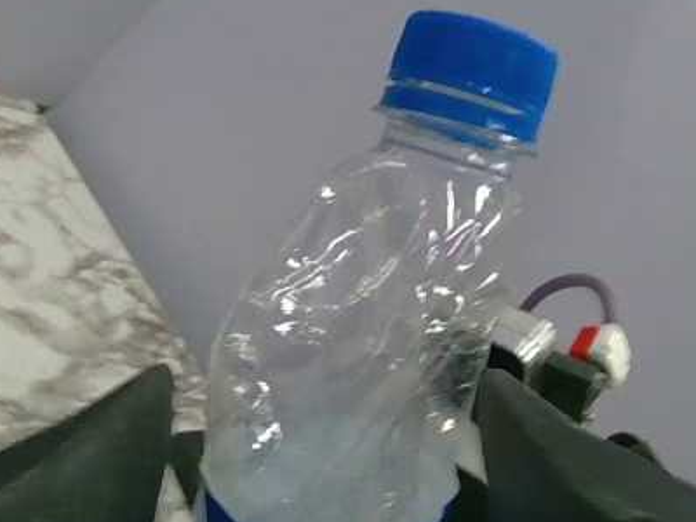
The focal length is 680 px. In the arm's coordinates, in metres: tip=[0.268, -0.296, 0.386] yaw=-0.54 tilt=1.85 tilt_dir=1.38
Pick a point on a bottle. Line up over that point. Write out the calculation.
Bottle: at (347, 357)
Spot straight below the gripper: (324, 383)
Gap right in the picture ≈ -0.005 m (measured in the arm's xy plane; from this camera angle, the point appears right of the landing spot)
Gap up in the picture ≈ -0.007 m (measured in the arm's xy plane; from this camera angle, the point appears above the landing spot)
Picture right, in the arm's axes = (cos(yaw), sin(yaw)) = (cos(-0.54), sin(-0.54)) = (0.858, -0.514)
Picture up, in the arm's axes = (-sin(yaw), cos(yaw)) = (0.514, 0.858)
Move = gap right × picture right + gap up × picture up = -0.005 × (0.858, -0.514) + (-0.007) × (0.514, 0.858) = (-0.008, -0.003) m
Target = tip + move = (0.268, -0.296) + (-0.008, -0.003) = (0.260, -0.299) m
Length of the move = √((-0.008)² + (-0.003)²) = 0.009 m
Lined up already (within 0.02 m)? 0.009 < 0.02, so yes
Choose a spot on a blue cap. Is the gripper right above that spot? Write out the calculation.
Blue cap: at (467, 70)
Spot straight below the gripper: (324, 383)
Gap right in the picture ≈ -0.031 m (measured in the arm's xy plane; from this camera angle, the point appears right of the landing spot)
Gap up in the picture ≈ 0.013 m
Picture right, in the arm's axes = (cos(yaw), sin(yaw)) = (cos(-0.54), sin(-0.54)) = (0.858, -0.514)
Picture up, in the arm's axes = (-sin(yaw), cos(yaw)) = (0.514, 0.858)
Move = gap right × picture right + gap up × picture up = -0.031 × (0.858, -0.514) + 0.013 × (0.514, 0.858) = (-0.020, 0.027) m
Target = tip + move = (0.268, -0.296) + (-0.020, 0.027) = (0.248, -0.269) m
Length of the move = √((-0.020)² + 0.027²) = 0.034 m
Lined up (within 0.02 m)? 0.034 ≥ 0.02, so no
